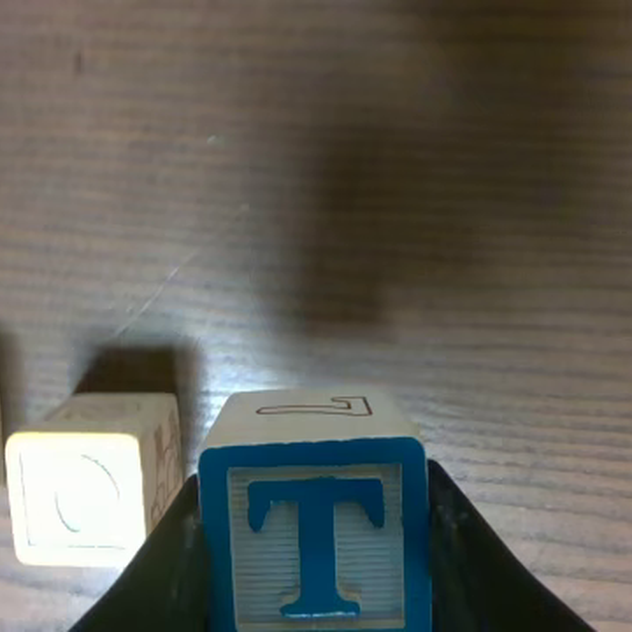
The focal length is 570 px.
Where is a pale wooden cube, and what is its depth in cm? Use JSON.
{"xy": [92, 464], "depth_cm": 12.1}
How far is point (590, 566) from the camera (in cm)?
14.8
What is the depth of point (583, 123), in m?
0.133
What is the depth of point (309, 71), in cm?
13.5
